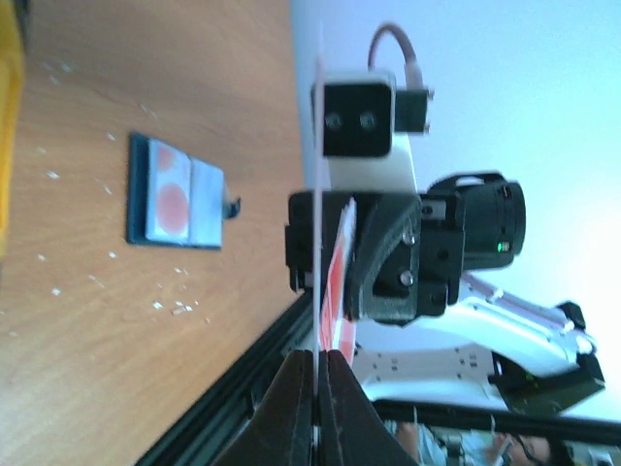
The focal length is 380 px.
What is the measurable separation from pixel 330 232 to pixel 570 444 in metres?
0.925

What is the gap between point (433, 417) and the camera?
842 millimetres

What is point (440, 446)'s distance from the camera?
901 millimetres

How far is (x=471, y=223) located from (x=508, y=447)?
0.769 m

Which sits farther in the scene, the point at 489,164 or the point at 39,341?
the point at 489,164

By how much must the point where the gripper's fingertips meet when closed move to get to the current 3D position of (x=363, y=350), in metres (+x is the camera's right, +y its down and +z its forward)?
(0.085, 0.146, 0.493)

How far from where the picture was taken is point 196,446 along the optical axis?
0.426 meters

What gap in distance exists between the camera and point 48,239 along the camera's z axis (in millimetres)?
267

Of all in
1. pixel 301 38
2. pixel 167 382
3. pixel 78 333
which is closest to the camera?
pixel 78 333

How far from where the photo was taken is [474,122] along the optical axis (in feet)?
2.519

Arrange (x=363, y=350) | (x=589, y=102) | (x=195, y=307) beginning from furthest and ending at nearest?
1. (x=589, y=102)
2. (x=363, y=350)
3. (x=195, y=307)

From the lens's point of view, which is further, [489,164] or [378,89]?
[489,164]

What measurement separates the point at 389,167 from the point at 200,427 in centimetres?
38.1

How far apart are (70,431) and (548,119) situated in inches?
33.95

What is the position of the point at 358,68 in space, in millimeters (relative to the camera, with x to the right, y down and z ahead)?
(111, -358, 819)

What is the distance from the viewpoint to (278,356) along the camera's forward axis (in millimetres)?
636

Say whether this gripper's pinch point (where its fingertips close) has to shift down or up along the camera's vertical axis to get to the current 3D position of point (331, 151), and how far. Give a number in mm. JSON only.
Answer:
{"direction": "up", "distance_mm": 80}

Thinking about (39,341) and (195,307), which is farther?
(195,307)

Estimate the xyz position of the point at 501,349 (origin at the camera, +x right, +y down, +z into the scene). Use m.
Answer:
(0.198, 0.118, 0.385)

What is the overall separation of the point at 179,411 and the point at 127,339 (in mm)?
116

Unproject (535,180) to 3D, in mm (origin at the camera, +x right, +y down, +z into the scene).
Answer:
(452, -107, 748)

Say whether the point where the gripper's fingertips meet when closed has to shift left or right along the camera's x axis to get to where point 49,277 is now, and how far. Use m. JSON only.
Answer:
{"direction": "left", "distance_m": 0.185}

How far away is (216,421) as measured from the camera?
466mm

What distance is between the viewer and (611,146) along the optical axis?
2.283 feet

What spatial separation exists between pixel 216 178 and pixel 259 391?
0.322 meters

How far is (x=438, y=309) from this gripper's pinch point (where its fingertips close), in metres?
0.129

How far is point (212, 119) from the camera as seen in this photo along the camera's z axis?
48.6 centimetres
